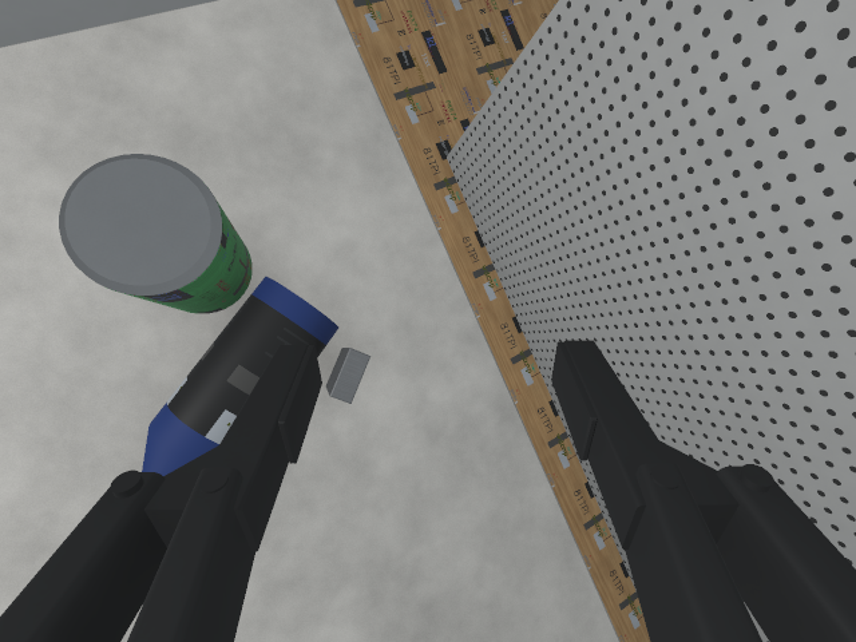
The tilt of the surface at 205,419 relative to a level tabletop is 5 deg.
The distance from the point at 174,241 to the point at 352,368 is 4.6 inches.
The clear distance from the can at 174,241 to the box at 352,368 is 3.2 inches.
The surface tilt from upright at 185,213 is 90 deg.
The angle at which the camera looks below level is 74 deg.
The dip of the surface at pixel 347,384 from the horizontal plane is 0 deg.
